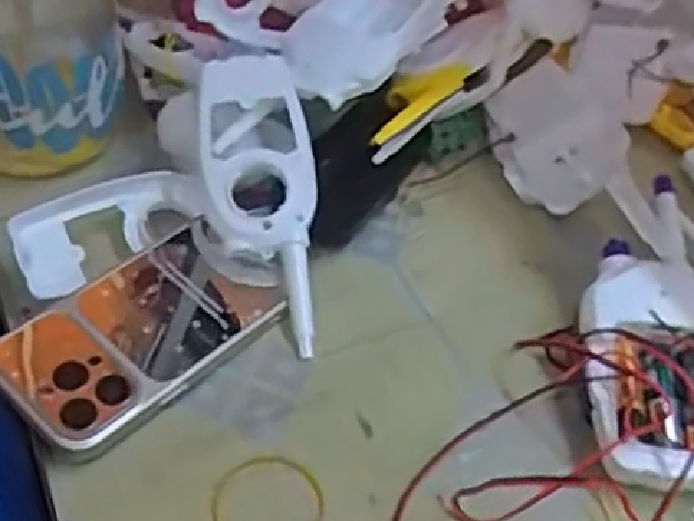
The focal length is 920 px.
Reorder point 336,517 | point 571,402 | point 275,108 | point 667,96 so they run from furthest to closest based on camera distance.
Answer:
1. point 667,96
2. point 275,108
3. point 571,402
4. point 336,517

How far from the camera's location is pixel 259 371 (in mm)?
438

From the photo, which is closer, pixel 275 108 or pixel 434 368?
pixel 434 368

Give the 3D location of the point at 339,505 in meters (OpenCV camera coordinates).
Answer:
(-0.003, 0.105, 0.390)

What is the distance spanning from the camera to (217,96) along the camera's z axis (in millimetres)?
489

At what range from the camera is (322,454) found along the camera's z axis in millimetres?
406

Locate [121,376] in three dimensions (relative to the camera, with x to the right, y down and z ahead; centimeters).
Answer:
(-10.3, 5.3, 41.2)

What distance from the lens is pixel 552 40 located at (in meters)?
0.58

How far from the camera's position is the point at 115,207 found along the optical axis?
494 millimetres

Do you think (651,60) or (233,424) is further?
(651,60)

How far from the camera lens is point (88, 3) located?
0.67 meters

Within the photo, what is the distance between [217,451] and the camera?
0.40 meters

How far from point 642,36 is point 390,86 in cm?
15.3

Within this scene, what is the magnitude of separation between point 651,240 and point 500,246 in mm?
77

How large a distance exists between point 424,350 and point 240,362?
89 millimetres

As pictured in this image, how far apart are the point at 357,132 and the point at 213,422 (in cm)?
20.6

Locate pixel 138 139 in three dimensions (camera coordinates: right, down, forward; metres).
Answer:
(-0.130, -0.076, 0.572)

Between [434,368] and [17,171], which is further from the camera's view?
[17,171]

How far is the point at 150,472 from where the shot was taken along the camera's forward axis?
1.287ft

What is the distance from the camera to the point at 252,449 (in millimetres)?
407

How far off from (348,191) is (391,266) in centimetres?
6.1

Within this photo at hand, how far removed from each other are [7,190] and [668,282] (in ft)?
1.19

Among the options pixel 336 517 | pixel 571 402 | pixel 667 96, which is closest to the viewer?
pixel 336 517
